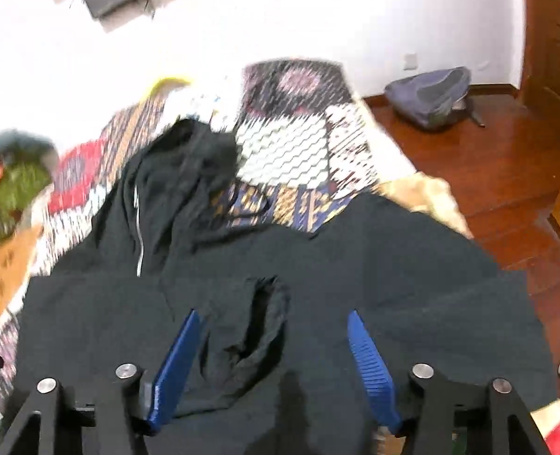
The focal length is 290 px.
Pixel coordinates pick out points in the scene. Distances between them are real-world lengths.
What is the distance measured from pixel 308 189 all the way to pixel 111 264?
0.299 meters

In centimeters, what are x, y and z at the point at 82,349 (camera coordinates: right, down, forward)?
(-25.2, 15.3, 28.0)

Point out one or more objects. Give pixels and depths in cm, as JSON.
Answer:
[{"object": "black zip-front hooded jacket", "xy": [327, 270], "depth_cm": 26.8}]

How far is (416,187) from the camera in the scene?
0.316 meters

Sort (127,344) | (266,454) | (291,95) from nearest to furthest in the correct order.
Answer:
1. (266,454)
2. (127,344)
3. (291,95)

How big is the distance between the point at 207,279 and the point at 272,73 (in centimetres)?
49.2

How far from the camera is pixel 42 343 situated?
0.290 meters

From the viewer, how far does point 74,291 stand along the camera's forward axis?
335 millimetres

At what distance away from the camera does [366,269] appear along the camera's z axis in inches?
9.23

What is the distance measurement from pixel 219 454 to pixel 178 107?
630 millimetres

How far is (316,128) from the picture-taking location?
0.502 metres

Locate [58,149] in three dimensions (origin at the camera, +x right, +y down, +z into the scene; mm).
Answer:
(-1348, -499, 1335)

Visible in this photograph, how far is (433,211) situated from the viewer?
0.287 metres

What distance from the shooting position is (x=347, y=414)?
157 mm

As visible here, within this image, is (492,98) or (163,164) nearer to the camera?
(163,164)

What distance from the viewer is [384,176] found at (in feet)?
1.252

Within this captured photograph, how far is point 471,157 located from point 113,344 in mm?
1355

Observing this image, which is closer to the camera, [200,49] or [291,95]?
[291,95]
